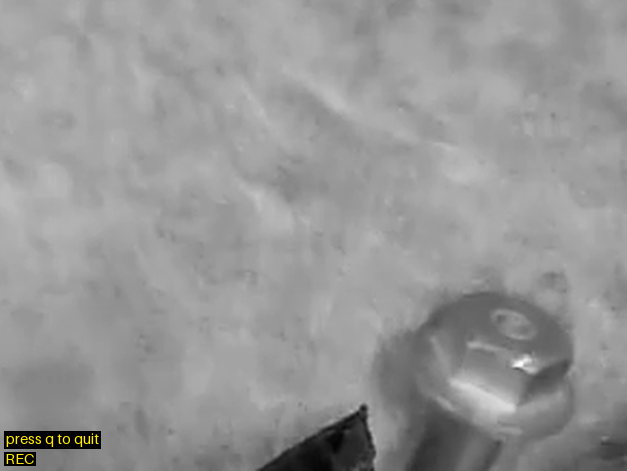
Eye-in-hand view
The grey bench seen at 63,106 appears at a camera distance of 13 cm.
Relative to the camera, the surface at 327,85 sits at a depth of 12 cm.
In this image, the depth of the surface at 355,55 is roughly 12 cm.
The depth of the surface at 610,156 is 11 cm.
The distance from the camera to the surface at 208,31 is 12 cm.
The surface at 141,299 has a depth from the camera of 14 cm.
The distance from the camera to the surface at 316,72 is 12 cm.
